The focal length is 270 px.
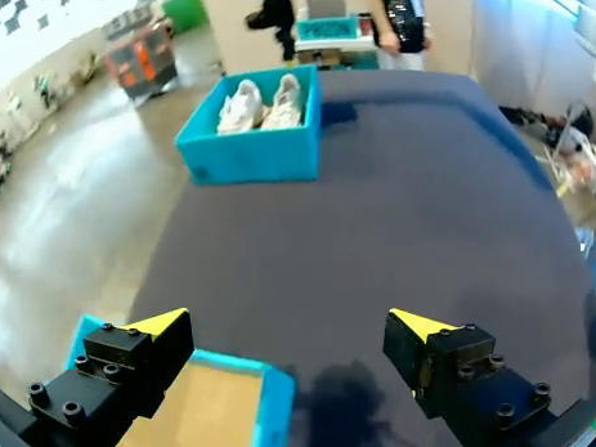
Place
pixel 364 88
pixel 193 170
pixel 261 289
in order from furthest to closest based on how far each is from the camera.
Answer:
pixel 364 88, pixel 193 170, pixel 261 289

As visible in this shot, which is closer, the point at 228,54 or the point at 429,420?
the point at 429,420

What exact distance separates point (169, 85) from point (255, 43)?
2.230 m

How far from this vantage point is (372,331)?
1.249 feet

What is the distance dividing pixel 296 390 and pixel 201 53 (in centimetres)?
588.9

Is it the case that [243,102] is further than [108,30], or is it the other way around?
[108,30]

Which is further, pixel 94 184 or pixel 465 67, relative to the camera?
pixel 94 184

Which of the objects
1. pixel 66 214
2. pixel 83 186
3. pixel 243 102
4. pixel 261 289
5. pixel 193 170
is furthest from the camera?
pixel 83 186

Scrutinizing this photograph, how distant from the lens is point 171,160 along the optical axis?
2183 millimetres

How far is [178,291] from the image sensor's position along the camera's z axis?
18.33 inches

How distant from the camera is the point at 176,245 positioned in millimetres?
536

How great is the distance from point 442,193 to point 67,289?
7.505 ft

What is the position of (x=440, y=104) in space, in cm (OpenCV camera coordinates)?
(46.8, -37.7, 73.5)

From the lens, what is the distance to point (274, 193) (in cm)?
59.0

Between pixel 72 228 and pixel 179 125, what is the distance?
154.8 cm

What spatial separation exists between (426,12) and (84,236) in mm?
3264

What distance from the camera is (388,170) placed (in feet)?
1.914

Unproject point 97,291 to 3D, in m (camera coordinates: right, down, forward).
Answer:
(-1.330, 0.474, 1.413)

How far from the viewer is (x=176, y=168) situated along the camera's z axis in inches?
82.15

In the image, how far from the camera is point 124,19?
241.6 cm

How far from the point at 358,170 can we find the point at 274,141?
204mm

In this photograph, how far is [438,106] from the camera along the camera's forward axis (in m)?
0.732

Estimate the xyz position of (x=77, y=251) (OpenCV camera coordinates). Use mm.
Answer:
(-1773, 254, 1664)
